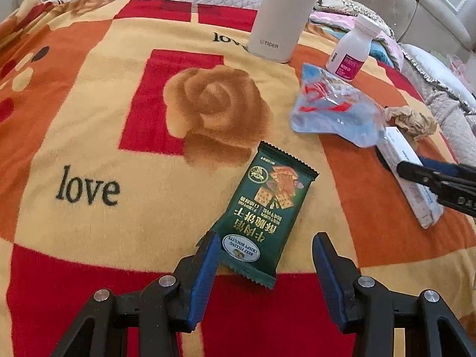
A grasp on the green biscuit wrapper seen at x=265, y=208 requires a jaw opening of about 0.044 meters.
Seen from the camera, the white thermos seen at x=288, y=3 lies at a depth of 0.204 meters.
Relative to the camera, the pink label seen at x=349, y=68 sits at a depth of 0.294 meters.
